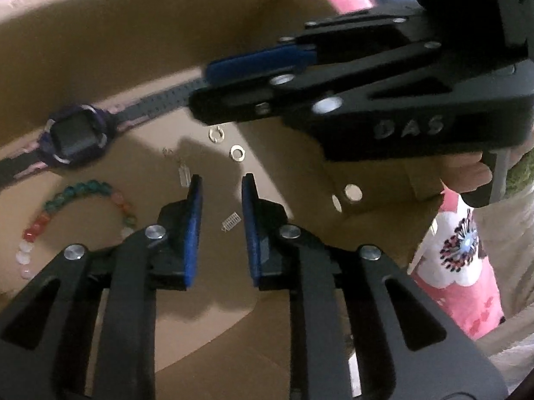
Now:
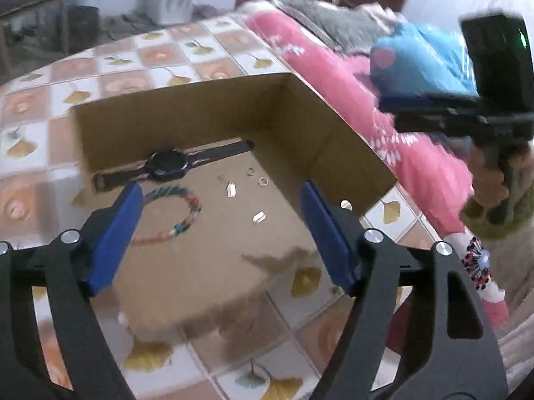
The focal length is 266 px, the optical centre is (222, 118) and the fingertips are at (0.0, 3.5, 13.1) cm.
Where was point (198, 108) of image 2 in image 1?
[135, 25]
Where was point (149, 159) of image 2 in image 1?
[44, 131]
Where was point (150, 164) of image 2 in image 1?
[46, 141]
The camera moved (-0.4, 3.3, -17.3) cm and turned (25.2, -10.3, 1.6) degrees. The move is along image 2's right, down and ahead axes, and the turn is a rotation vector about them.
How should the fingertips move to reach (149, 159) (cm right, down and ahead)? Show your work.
Match in image 1: (44, 131)
Lens distortion: significant, but it mostly cancels in the depth
Corrected for the turn = (44, 131) rotated by (-25.2, 10.3, -1.6) degrees = (92, 256)
Disparity in y = 256 − 159 = 97 px
Pixels from centre = 256 − 118 = 138 px
Depth = (focal length × move down − pixels from centre × move ahead) / disparity = (266 × 3.3 − 138 × (-17.3)) / 97 = (877.8 − (-2387.4)) / 97 = 3265.2 / 97 = 33.7 cm
Right of the camera ≈ -9.6 cm
Down from the camera ≈ 5.4 cm
From the fingertips = (right, down, depth) − fingertips = (-9.6, 5.4, 33.7) − (0.0, 3.5, 13.1) = (-9.6, 1.9, 20.6) cm
Between the fingers? no
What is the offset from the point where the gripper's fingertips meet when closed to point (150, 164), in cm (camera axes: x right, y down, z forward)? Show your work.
Match in image 1: (46, 141)
Lens distortion: significant, but it mostly cancels in the depth
Corrected for the turn = (46, 141) rotated by (-25.2, 10.3, -1.6) degrees = (91, 268)
Disparity in y = 268 − 164 = 104 px
Pixels from centre = 268 − 118 = 150 px
Depth = (focal length × move down − pixels from centre × move ahead) / disparity = (266 × 3.3 − 150 × (-17.3)) / 104 = (877.8 − (-2595)) / 104 = 3472.8 / 104 = 33.4 cm
Right of the camera ≈ -9.4 cm
Down from the camera ≈ 5.9 cm
From the fingertips = (right, down, depth) − fingertips = (-9.4, 5.9, 33.4) − (0.0, 3.5, 13.1) = (-9.4, 2.4, 20.3) cm
Between the fingers? no
